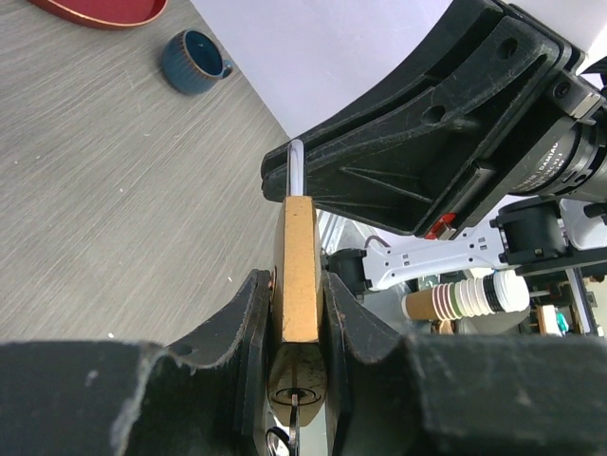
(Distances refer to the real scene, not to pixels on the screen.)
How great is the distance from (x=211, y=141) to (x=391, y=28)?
362 millimetres

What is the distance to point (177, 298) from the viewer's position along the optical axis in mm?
481

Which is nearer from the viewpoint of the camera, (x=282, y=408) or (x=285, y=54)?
(x=282, y=408)

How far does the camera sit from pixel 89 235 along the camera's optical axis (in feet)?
1.359

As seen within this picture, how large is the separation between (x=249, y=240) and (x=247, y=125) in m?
0.221

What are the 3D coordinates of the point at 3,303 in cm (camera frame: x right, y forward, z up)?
(-27.7, 33.9, -6.8)

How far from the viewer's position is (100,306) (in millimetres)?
404

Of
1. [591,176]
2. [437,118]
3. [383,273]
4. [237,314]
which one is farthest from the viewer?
[383,273]

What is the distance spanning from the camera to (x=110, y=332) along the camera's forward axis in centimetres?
40.4

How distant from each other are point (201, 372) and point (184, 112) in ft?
1.936

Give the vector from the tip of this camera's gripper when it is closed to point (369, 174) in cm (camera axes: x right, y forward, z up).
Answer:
(3.3, 1.8, 4.3)

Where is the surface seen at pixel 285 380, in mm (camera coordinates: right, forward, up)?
(-5, 104, -42)

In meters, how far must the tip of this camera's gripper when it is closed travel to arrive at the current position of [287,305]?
0.053

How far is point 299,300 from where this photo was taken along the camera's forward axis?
9.7 centimetres

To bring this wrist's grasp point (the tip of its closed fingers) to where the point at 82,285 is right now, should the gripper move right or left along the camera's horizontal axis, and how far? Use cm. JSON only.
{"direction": "left", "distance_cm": 23.4}

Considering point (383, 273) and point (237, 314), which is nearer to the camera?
point (237, 314)

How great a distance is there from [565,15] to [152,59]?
553 mm

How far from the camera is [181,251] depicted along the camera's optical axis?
50.5cm

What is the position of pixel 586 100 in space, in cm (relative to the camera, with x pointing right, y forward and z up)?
(9.6, 12.5, 4.4)

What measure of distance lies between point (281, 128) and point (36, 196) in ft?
1.576

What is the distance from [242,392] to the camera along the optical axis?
75 mm

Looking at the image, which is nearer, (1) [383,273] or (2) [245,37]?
(1) [383,273]

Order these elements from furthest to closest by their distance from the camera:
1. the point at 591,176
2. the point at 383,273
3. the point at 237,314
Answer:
the point at 383,273, the point at 591,176, the point at 237,314

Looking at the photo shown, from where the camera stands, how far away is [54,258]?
38.1cm

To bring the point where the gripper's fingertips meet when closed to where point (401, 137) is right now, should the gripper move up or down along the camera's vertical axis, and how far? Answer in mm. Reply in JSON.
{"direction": "up", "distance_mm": 54}

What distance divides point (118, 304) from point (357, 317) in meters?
0.400

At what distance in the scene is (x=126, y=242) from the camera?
1.465ft
